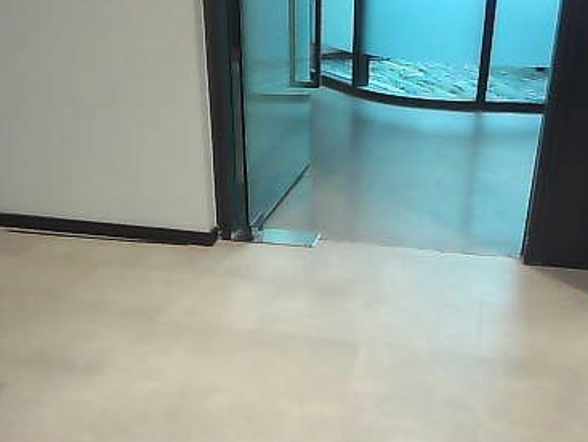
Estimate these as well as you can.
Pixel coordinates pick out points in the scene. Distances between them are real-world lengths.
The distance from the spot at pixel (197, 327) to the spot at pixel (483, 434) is 2.8 feet.
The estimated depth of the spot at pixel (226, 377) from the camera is 5.9 feet.
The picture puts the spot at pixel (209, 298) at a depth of 7.3 feet.
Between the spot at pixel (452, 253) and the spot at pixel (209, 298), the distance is 2.9 feet.
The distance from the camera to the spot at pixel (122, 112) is 8.3 feet.
